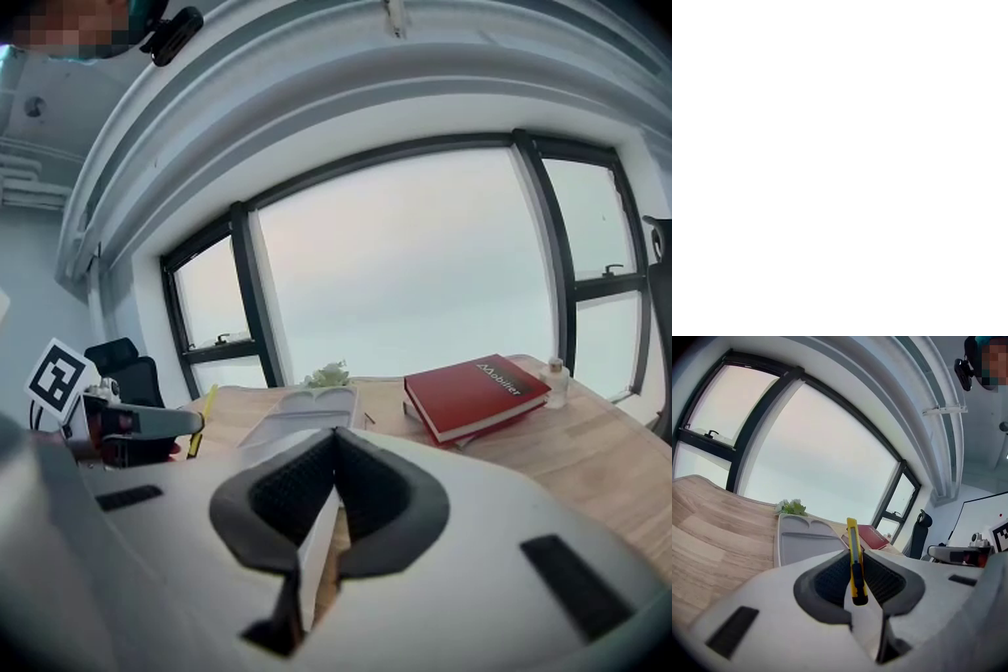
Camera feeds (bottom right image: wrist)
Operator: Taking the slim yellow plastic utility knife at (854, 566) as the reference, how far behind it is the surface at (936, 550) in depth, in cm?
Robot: 2.6 cm
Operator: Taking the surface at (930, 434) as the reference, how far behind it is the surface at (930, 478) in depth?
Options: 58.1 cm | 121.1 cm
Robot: 58.1 cm
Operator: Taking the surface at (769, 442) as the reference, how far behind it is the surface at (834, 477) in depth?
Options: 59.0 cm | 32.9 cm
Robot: 32.9 cm
